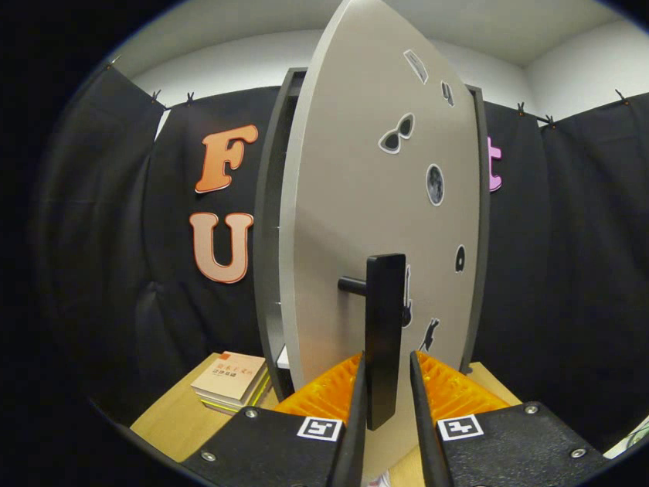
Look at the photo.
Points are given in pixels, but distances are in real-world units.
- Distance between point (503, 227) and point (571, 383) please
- It's about 37.2 inches.
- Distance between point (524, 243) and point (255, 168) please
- It's about 45.3 inches.
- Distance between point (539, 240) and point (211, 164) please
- It's about 56.8 inches.
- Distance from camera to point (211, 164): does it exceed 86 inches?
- no
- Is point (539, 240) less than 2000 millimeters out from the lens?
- yes
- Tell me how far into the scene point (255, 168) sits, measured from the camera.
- Approximately 35.1 inches.
